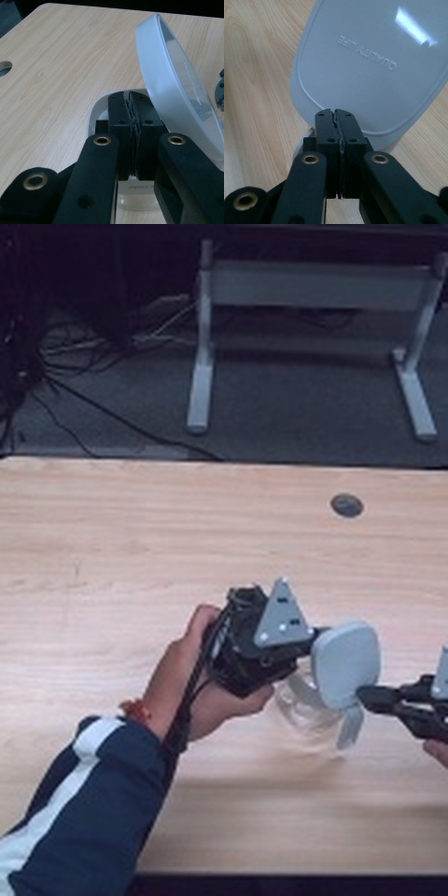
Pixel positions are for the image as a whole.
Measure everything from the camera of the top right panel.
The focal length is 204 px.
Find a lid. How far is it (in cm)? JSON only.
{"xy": [385, 61], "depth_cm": 12.8}
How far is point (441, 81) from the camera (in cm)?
11.8
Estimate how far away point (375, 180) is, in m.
0.060
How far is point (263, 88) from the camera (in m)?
0.281
